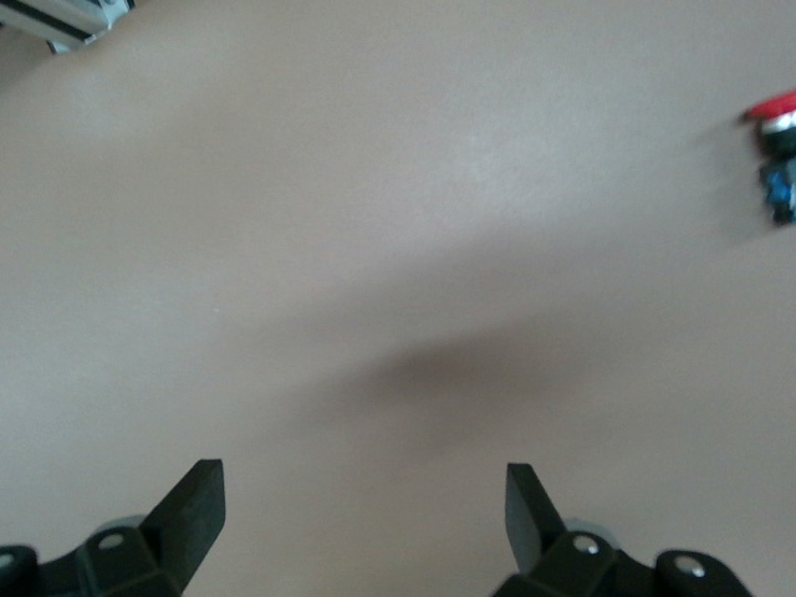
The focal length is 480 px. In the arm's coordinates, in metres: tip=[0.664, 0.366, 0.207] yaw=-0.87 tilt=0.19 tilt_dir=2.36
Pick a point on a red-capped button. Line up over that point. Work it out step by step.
Red-capped button: at (775, 106)
Going straight down, the gripper lands at: (436, 343)
Gap right in the image ≈ 0.205 m
Gap up in the image ≈ 0.156 m
Image right, in the arm's axes = (cos(yaw), sin(yaw)) = (cos(-0.87), sin(-0.87)) = (0.645, -0.764)
Image up, in the arm's axes = (-sin(yaw), cos(yaw)) = (0.764, 0.645)
Move = gap right * image right + gap up * image up = 0.205 * (0.645, -0.764) + 0.156 * (0.764, 0.645) = (0.251, -0.056) m
Target = tip + move = (0.664, 0.366) + (0.251, -0.056) = (0.915, 0.310) m
Distance to move = sqrt(0.251^2 + (-0.056)^2) = 0.257 m
Lined up before moving (within 0.02 m)? 0.257 >= 0.02, so no
